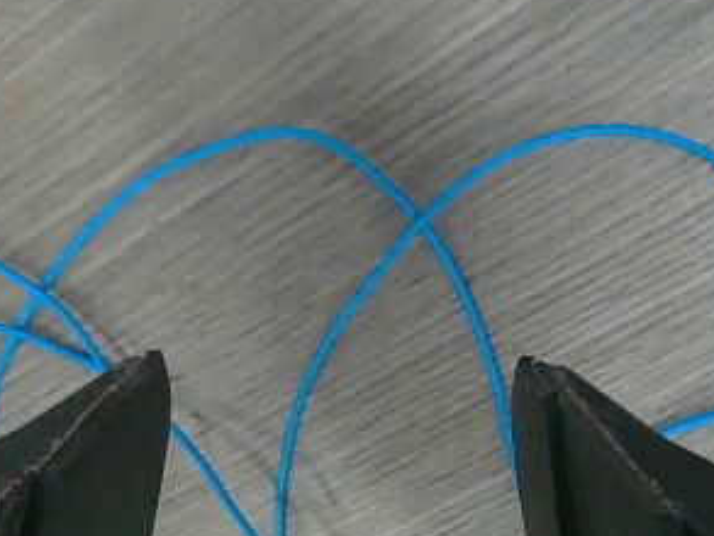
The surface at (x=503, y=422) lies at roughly 19.9 cm from the camera.
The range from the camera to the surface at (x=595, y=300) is 19.2 cm.
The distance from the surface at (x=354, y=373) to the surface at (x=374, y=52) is 6.7 cm.
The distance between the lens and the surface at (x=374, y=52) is 19.4 cm.
